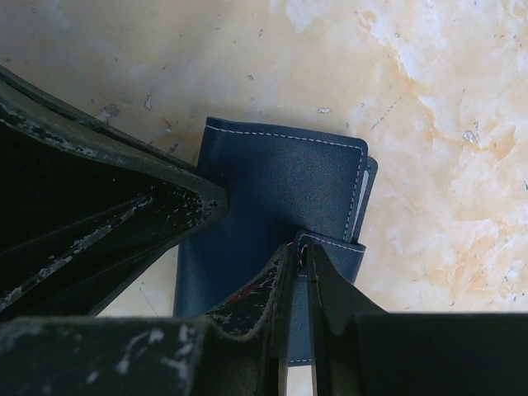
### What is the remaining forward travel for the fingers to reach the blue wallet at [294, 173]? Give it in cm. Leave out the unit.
2.3

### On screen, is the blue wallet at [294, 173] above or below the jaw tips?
above

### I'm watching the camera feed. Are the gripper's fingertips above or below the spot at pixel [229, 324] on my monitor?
above

